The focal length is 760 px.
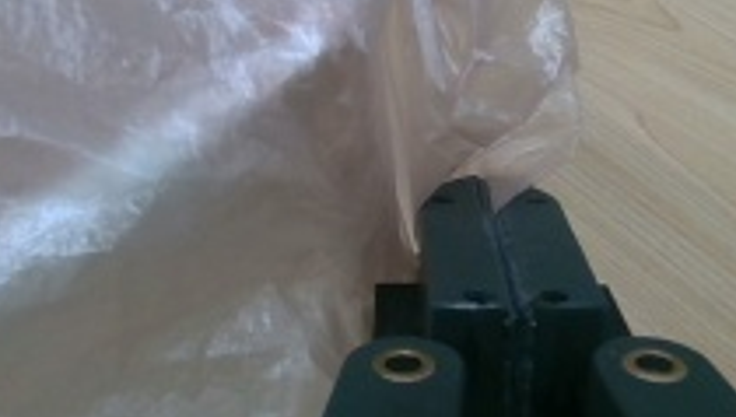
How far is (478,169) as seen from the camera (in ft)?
0.412

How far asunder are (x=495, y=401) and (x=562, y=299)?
13 mm

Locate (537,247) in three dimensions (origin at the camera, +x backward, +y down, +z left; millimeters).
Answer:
(-94, 5, -21)

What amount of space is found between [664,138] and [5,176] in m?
0.206

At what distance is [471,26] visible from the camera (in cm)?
13.0

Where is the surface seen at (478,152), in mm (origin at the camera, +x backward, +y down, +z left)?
(-126, -9, -18)

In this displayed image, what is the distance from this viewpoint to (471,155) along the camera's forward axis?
0.413 feet

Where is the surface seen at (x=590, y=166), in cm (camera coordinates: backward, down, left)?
(-25.9, -1.5, -7.7)

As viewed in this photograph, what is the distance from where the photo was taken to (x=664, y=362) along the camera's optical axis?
71 millimetres

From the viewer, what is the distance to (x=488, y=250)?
9.3 centimetres

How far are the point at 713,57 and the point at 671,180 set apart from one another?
2.55 inches

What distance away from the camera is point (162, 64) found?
0.569 feet

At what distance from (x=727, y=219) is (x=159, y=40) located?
0.182 m

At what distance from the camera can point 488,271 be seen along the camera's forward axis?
88 mm

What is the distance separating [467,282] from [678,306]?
163mm

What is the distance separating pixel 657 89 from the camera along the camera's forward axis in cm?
27.7

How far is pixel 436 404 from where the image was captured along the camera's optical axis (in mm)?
66
